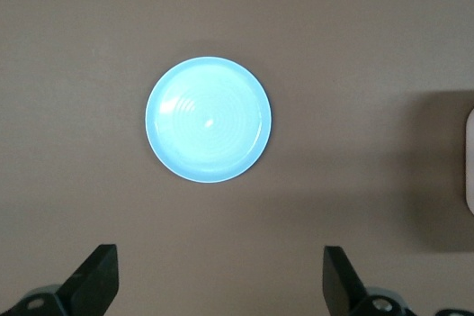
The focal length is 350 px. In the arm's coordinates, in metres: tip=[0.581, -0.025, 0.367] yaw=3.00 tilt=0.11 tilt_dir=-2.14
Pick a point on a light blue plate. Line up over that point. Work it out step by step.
Light blue plate: at (208, 112)
Spot straight below the gripper: (225, 177)
Gap right in the image ≈ -0.024 m
Gap up in the image ≈ 0.099 m
Image right, in the arm's axes = (cos(yaw), sin(yaw)) = (cos(3.00), sin(3.00)) = (-0.990, 0.141)
Image up, in the arm's axes = (-sin(yaw), cos(yaw)) = (-0.141, -0.990)
Move = gap right · image right + gap up · image up = -0.024 · (-0.990, 0.141) + 0.099 · (-0.141, -0.990) = (0.010, -0.101) m
New position = tip + move = (0.581, -0.025) + (0.010, -0.101) = (0.591, -0.126) m
Length of the move = √(0.010² + (-0.101)²) = 0.101 m
Lined up before the move (within 0.02 m)? 0.101 ≥ 0.02, so no
